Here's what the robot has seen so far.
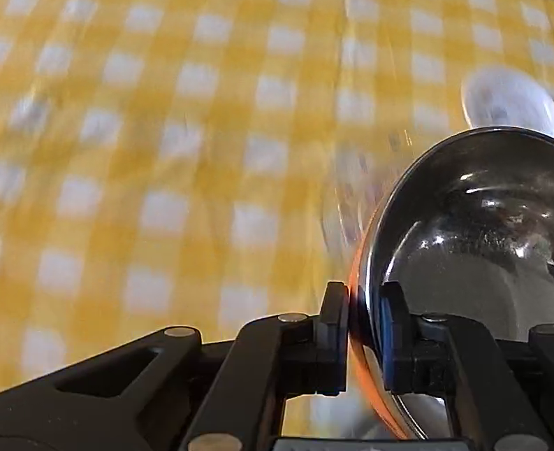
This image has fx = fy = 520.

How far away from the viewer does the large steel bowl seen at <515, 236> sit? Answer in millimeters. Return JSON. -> {"answer_mm": 187}
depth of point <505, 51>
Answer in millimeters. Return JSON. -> {"answer_mm": 441}
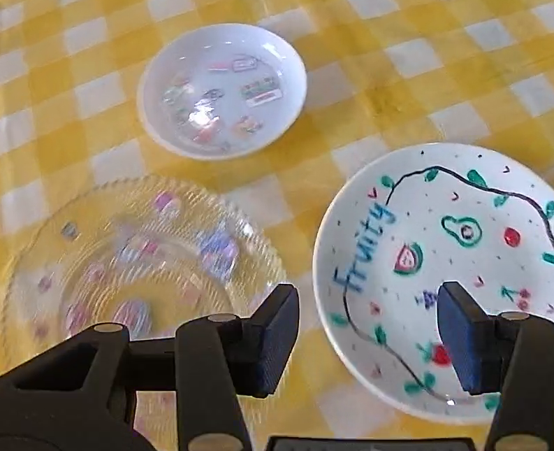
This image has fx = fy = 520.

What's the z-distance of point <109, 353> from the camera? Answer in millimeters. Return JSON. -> {"answer_mm": 91}
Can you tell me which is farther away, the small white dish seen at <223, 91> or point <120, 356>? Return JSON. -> {"answer": "small white dish seen at <223, 91>"}
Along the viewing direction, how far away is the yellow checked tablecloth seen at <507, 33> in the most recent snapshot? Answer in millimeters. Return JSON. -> {"answer_mm": 318}
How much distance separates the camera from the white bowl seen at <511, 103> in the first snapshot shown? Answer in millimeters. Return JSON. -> {"answer_mm": 411}
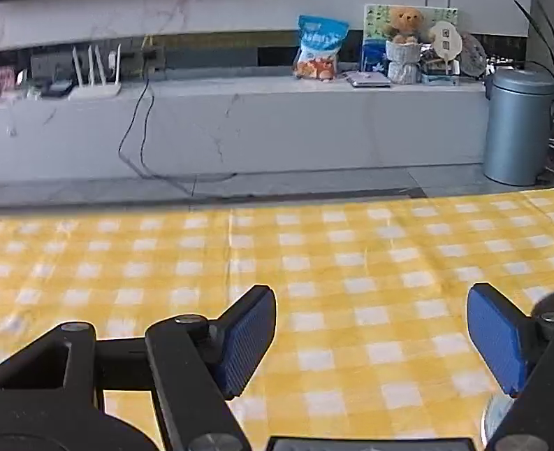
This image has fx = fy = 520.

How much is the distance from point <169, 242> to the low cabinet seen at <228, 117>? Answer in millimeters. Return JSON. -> {"answer_mm": 1237}
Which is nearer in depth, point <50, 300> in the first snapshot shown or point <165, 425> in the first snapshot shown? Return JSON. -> {"answer": "point <165, 425> in the first snapshot shown"}
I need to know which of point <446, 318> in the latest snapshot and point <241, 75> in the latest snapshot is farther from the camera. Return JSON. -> {"answer": "point <241, 75> in the latest snapshot"}
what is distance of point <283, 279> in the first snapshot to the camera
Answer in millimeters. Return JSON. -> {"answer_mm": 342}
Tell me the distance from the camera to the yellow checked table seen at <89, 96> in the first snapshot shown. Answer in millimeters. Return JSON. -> {"answer_mm": 377}
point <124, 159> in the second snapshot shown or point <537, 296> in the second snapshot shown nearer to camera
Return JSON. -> {"answer": "point <537, 296> in the second snapshot shown"}
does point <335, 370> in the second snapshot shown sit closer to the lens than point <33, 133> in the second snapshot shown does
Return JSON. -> {"answer": true}
